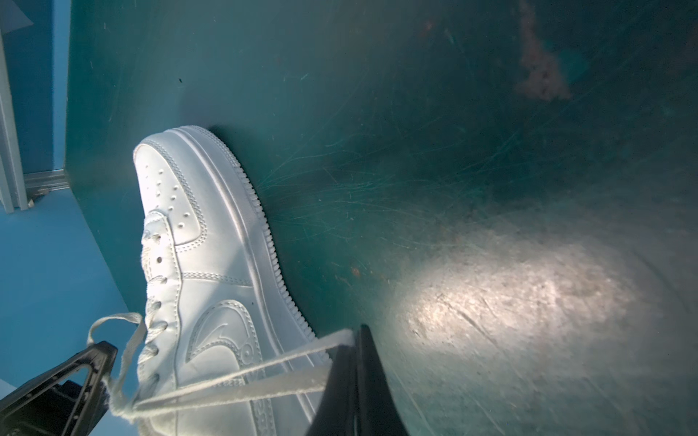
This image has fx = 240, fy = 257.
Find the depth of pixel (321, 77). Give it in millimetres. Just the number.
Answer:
147
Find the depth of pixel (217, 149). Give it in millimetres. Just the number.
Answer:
196
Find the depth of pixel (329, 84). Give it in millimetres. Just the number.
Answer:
145
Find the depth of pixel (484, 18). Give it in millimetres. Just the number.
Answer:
100
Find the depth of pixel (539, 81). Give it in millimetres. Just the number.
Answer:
96
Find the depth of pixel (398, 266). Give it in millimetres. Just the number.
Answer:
150
